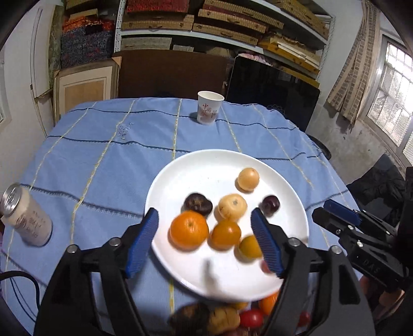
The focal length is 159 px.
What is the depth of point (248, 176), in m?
0.260
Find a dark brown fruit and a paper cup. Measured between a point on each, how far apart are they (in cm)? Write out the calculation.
Dark brown fruit: pixel (197, 204), depth ≈ 20.9 cm
Paper cup: pixel (209, 111), depth ≈ 40.3 cm
Difference in the image plane ≈ 20.4 cm
Depth difference = 40.3 - 20.9 = 19.4 cm
Straight-line distance = √(difference in the image plane² + depth difference²) = √(20.4² + 19.4²) = 28.2 cm
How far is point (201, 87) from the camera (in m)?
1.127
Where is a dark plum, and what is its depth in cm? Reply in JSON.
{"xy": [270, 204], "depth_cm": 23.7}
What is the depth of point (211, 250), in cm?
19.2
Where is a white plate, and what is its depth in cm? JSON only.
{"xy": [180, 168], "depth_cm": 25.9}
